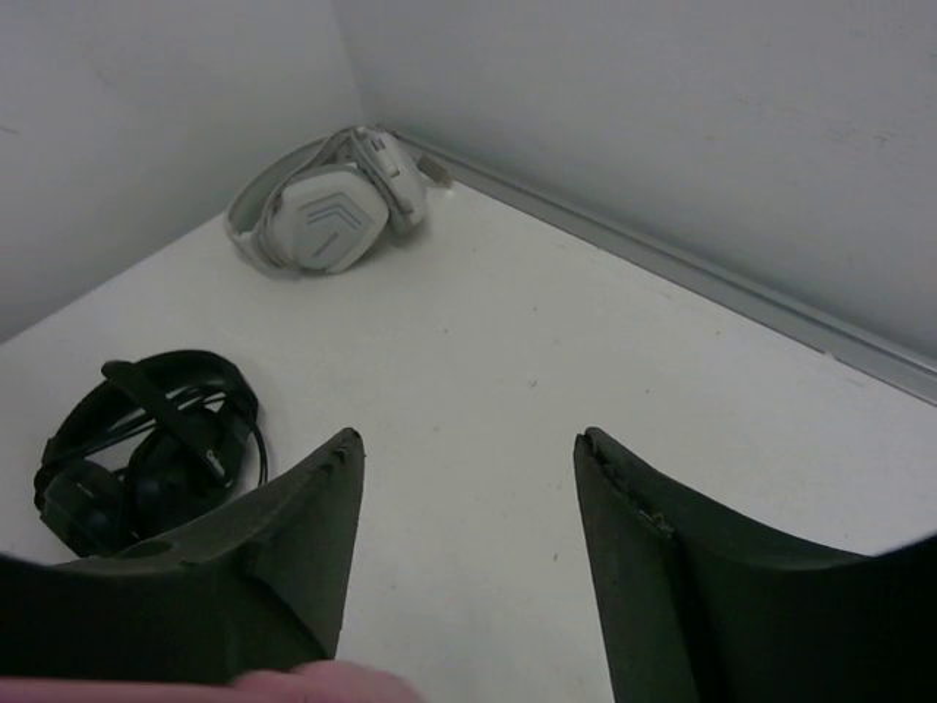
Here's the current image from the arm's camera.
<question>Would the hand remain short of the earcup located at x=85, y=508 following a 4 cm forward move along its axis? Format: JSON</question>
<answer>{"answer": true}</answer>
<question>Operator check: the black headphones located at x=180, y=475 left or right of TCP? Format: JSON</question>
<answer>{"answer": "left"}</answer>
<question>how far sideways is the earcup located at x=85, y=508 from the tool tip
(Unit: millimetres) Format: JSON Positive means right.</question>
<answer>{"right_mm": -246}</answer>
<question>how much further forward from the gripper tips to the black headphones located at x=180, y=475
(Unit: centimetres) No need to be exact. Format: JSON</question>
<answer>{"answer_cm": 11}</answer>
